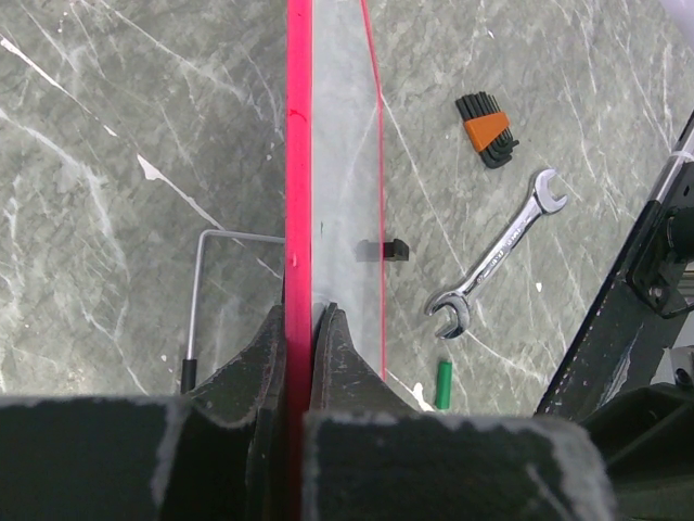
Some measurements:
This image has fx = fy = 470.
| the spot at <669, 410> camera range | 17.5 centimetres |
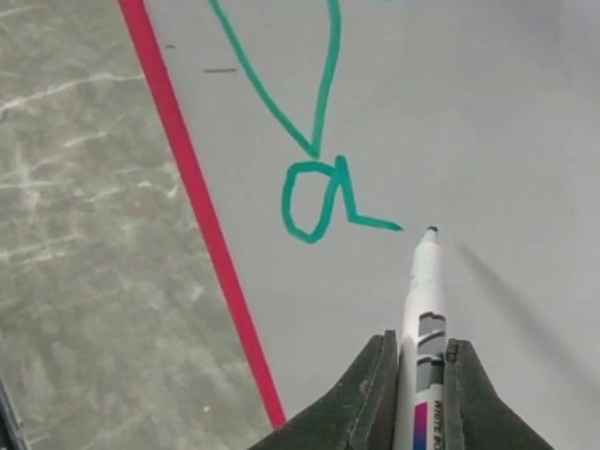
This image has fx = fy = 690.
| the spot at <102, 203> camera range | 41.4 centimetres |
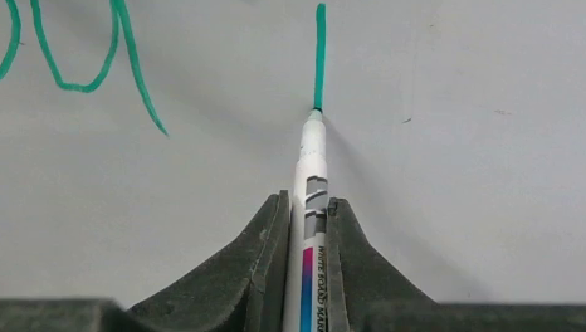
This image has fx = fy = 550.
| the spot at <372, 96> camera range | 18.6 centimetres |
